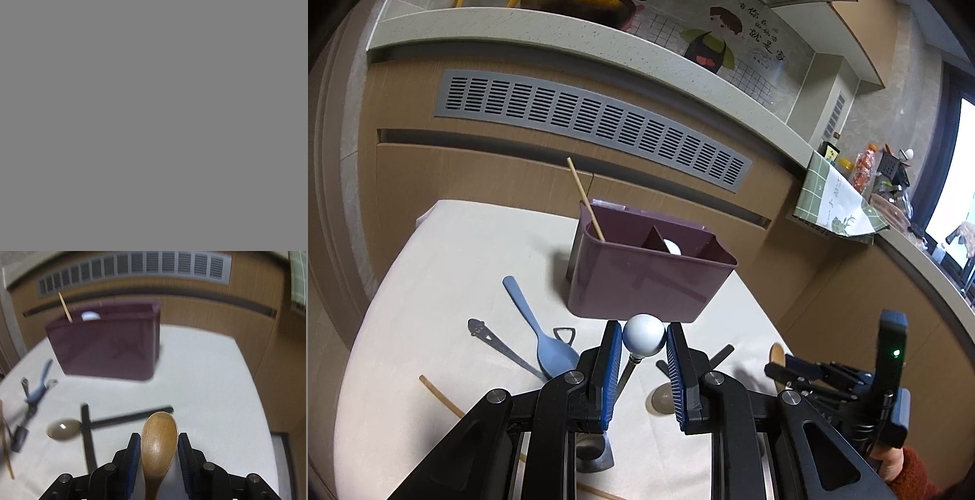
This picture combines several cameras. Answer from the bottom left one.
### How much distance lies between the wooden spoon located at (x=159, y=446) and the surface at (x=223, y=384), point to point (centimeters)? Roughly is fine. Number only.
17

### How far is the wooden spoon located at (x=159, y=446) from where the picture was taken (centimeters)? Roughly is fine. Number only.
10

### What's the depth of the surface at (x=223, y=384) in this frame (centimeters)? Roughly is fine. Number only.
23

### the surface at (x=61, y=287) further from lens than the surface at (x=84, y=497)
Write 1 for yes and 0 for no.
1

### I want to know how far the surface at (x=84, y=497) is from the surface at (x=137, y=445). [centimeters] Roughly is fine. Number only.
5

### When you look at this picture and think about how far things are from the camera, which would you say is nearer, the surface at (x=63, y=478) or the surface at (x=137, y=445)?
surface at (x=63, y=478)

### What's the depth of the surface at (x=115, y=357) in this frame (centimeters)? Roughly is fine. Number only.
22

